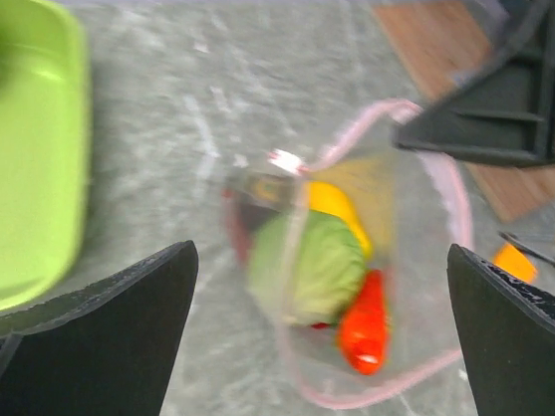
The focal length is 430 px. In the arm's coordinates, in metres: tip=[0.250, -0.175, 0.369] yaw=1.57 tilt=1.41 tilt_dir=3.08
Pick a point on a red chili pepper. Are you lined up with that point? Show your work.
Red chili pepper: pixel (363, 328)
Where the gripper would land if lowered vertically: (215, 377)
Gap right in the picture ~ 0.077 m
Gap up in the picture ~ 0.012 m
Picture right, in the arm's axes = (cos(yaw), sin(yaw)) = (cos(1.57), sin(1.57)) = (0.001, 1.000)
Picture up, in the arm's axes = (-sin(yaw), cos(yaw)) = (-1.000, 0.001)
Move = gap right * picture right + gap up * picture up = 0.077 * (0.001, 1.000) + 0.012 * (-1.000, 0.001) = (-0.012, 0.077) m
New position = tip + move = (0.250, -0.175) + (-0.012, 0.077) = (0.238, -0.098) m
Length of the move = sqrt((-0.012)**2 + 0.077**2) = 0.078 m
Lined up (within 0.02 m)? 0.078 >= 0.02, so no
